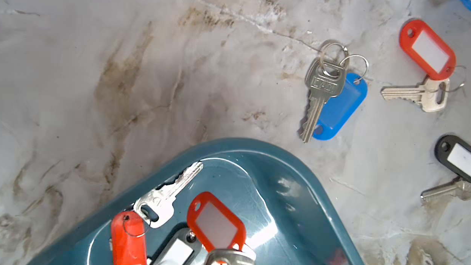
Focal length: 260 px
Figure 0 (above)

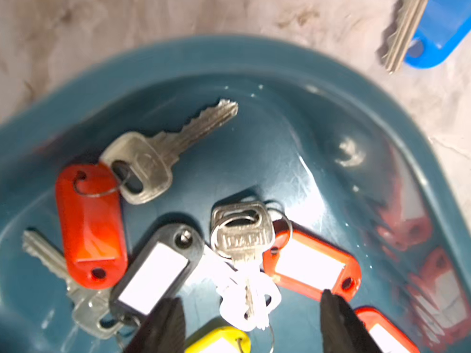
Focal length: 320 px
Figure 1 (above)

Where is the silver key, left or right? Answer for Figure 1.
left
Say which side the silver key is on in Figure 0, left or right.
left
